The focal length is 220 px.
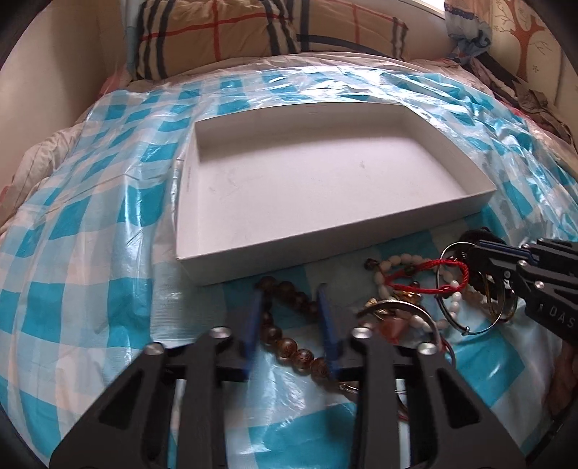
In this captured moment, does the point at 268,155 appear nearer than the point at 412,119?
Yes

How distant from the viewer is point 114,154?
24.6cm

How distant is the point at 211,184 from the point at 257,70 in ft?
1.83

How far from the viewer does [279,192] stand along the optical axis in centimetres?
19.0

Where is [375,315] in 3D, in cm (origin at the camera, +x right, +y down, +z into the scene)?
(5.2, 4.8, 11.9)

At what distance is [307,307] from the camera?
12.3 cm

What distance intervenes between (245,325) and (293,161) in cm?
17.2

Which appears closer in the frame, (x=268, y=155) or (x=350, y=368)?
(x=350, y=368)

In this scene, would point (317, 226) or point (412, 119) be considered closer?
point (317, 226)

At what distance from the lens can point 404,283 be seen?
134 mm

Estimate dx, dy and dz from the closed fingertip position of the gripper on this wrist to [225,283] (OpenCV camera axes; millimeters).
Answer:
(-40, -3, 8)

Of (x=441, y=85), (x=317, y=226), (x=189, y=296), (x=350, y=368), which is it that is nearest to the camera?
(x=350, y=368)

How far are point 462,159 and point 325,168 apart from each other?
17.0cm

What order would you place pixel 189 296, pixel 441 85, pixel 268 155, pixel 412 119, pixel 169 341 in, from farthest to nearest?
pixel 441 85
pixel 412 119
pixel 268 155
pixel 189 296
pixel 169 341

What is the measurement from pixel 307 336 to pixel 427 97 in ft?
1.95

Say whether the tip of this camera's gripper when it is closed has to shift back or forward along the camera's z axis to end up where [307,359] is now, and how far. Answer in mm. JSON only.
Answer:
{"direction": "back", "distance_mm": 27}

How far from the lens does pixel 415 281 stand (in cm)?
13.5

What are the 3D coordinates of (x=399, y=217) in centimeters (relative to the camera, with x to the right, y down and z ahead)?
(7.2, -1.1, 13.2)

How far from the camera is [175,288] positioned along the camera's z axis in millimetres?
128

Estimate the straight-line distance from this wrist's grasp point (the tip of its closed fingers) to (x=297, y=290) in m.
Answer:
0.008

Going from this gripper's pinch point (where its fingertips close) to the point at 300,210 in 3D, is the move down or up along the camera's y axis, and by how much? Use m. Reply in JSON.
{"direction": "up", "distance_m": 0.055}

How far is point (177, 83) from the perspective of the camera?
1.735 ft

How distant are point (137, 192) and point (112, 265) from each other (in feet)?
0.29

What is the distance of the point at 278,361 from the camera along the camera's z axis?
0.347ft

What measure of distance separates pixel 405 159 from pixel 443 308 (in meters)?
0.18

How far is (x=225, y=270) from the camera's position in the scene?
12.7 cm

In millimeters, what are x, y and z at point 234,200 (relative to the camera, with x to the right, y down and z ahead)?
(-45, -29, 186)
